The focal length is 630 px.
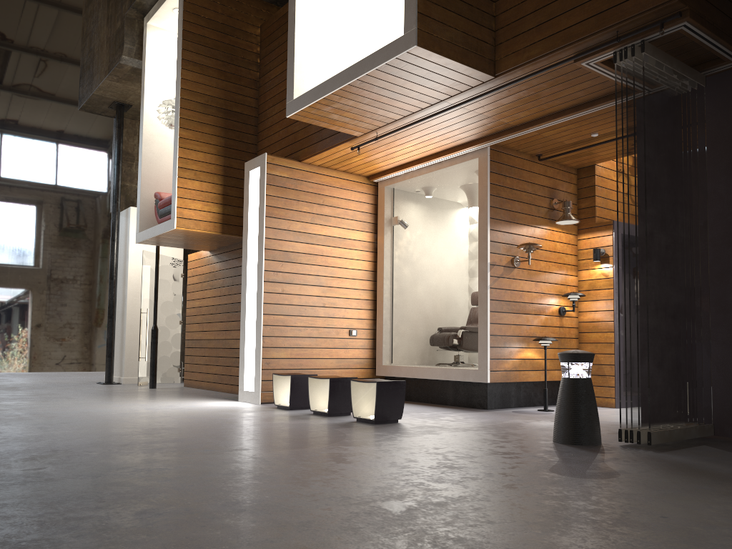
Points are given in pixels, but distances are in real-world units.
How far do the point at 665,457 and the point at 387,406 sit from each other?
7.89 feet

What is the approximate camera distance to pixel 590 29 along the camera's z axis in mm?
4794

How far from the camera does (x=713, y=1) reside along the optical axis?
462cm

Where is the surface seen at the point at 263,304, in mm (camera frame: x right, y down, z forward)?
(-1248, -24, 7701)

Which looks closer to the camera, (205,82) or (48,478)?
(48,478)

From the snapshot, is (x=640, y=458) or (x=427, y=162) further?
(x=427, y=162)

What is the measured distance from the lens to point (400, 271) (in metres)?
8.83

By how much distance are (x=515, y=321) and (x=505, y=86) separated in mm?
2864

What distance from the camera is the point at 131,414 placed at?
627 centimetres

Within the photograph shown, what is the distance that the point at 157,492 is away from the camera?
2946 millimetres

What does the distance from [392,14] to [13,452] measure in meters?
5.99

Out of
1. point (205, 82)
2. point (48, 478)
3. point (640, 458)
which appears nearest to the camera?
point (48, 478)

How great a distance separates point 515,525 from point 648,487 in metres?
1.11

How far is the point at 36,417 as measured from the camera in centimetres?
591

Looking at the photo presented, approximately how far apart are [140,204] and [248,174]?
229 cm

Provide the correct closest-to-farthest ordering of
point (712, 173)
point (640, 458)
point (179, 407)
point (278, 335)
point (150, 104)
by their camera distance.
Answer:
point (640, 458)
point (712, 173)
point (179, 407)
point (278, 335)
point (150, 104)

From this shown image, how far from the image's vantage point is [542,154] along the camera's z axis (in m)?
7.67

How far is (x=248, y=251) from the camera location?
805cm

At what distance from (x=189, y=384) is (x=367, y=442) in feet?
22.0

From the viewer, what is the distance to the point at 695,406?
4.92 m

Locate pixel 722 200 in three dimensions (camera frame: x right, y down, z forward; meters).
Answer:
(2.99, -0.89, 5.32)

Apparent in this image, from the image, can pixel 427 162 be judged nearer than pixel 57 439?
No

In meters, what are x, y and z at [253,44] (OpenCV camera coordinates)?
(-1.62, -3.77, 9.12)
